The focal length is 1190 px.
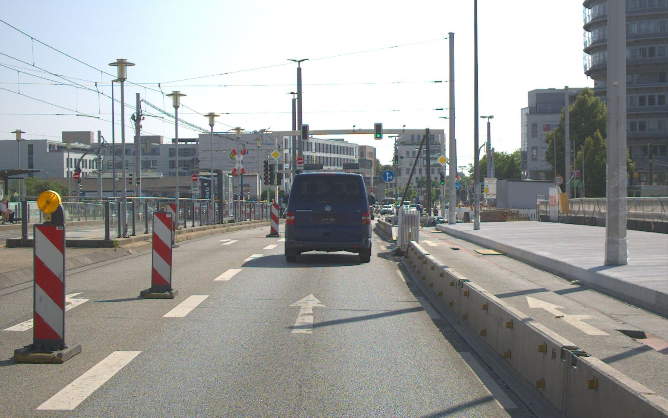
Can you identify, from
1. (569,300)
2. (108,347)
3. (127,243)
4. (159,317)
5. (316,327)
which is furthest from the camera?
(127,243)

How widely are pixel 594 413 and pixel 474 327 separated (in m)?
5.86

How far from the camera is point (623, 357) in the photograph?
36.8 ft

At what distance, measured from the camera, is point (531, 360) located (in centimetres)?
908

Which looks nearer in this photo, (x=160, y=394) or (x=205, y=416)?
(x=205, y=416)

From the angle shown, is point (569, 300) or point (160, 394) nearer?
point (160, 394)

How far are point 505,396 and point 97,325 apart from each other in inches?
233

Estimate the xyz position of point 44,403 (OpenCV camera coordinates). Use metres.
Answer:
(-2.05, 1.41, 8.51)

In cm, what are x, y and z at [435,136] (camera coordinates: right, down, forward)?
(663, -435, 7595)

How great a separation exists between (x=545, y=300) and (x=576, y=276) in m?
5.99

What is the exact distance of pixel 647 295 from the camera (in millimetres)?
17307

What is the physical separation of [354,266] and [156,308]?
9.29 m

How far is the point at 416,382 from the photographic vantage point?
377 inches

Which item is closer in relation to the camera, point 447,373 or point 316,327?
point 447,373

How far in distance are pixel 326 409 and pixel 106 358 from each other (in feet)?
10.5

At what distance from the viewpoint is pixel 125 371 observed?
10.0 metres

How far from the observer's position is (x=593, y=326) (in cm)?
1377

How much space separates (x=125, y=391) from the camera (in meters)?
9.02

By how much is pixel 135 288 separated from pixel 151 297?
1025 millimetres

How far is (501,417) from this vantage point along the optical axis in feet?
26.7

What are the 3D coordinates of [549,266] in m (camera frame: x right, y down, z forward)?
(4.76, 1.34, 26.10)

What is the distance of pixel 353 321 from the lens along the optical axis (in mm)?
14097

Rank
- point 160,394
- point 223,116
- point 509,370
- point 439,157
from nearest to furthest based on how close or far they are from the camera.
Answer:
point 160,394 < point 509,370 < point 223,116 < point 439,157
